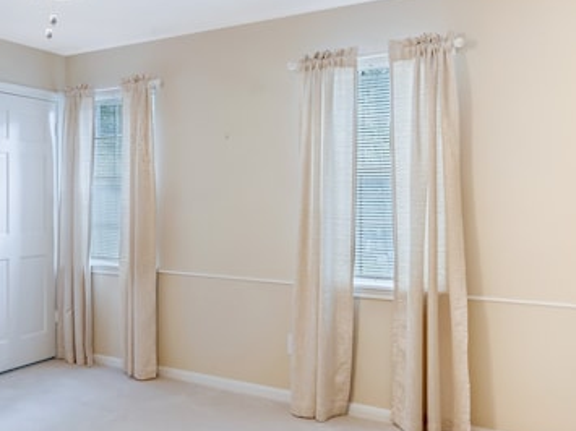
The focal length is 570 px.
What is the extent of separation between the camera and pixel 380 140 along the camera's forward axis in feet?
11.3

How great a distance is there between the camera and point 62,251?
4.46 metres

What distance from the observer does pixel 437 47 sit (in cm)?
315

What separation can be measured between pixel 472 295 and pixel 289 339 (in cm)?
114

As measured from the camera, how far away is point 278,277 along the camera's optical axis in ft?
12.3

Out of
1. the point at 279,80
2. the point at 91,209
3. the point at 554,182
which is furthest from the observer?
the point at 91,209

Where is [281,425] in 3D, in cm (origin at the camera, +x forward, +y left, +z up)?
(333, 5, -120)

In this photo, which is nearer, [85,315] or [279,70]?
[279,70]

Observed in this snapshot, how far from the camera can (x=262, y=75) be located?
147 inches

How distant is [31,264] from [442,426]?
311 centimetres

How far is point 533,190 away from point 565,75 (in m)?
0.59

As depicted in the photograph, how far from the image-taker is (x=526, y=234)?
3100 mm

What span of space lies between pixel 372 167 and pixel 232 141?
97 centimetres

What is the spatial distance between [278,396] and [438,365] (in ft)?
3.53

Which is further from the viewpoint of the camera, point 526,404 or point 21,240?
point 21,240

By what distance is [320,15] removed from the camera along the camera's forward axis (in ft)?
11.7

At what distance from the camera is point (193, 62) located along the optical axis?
13.0 ft

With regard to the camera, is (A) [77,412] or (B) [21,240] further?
(B) [21,240]

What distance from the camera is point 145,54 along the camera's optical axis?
13.6ft

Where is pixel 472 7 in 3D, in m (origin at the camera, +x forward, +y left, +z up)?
(3.17, -0.99, 1.13)

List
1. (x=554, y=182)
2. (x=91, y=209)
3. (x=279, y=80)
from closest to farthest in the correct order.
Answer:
(x=554, y=182) < (x=279, y=80) < (x=91, y=209)

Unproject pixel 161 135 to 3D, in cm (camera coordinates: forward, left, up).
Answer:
(410, 93, 59)

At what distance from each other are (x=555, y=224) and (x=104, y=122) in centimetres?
319
